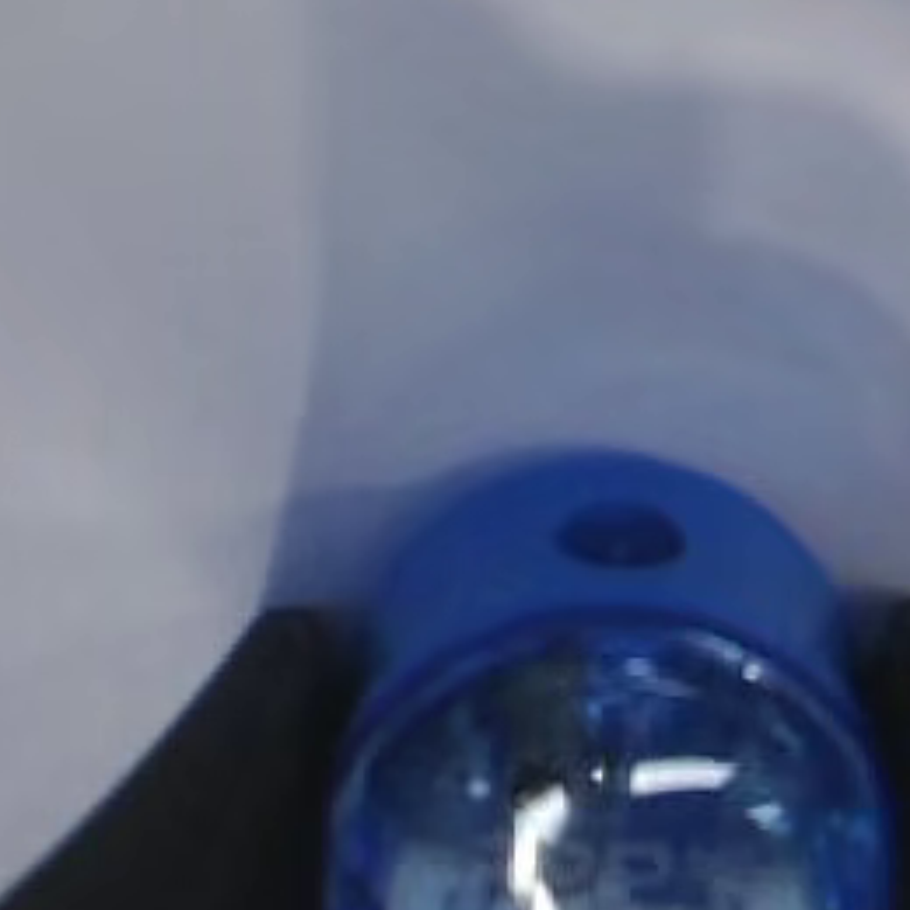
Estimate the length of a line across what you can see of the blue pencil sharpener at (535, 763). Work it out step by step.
Physical size ≈ 3.1 cm
Opposite edges: (349, 755), (876, 779)
Size in the image = sqrt((876 - 349)^2 + (779 - 755)^2) = 528 px
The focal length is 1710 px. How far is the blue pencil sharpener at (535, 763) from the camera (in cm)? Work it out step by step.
Depth = focal length * physical size / size in the image = 1710 * 3.1 / 528 = 10.0 cm
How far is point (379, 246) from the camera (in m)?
0.108
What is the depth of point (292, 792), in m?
0.095
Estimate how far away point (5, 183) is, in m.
0.106
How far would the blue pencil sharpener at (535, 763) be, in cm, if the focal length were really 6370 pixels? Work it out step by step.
Depth = focal length * physical size / size in the image = 6370 * 3.1 / 528 = 37.4 cm
